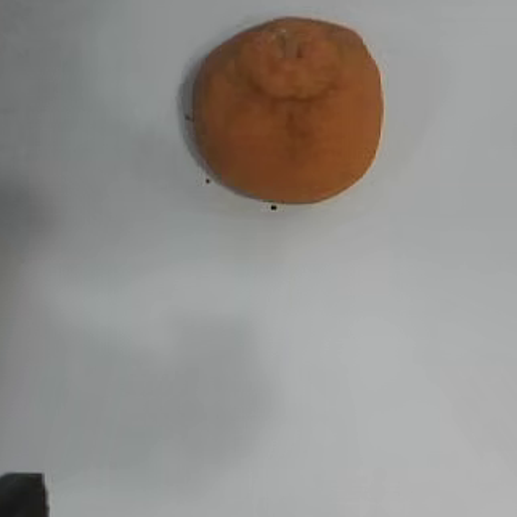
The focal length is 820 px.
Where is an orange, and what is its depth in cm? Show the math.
Location: (288, 109)
Opposite edges: (283, 18), (283, 203)
Apparent size = 203 - 18 = 185 px
True size: about 6.5 cm
Distance = focal length * true size / apparent size = 820 * 6.5 / 185 = 28.8 cm
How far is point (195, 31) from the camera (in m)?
0.328
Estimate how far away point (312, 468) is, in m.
0.318
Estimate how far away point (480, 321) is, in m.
0.318
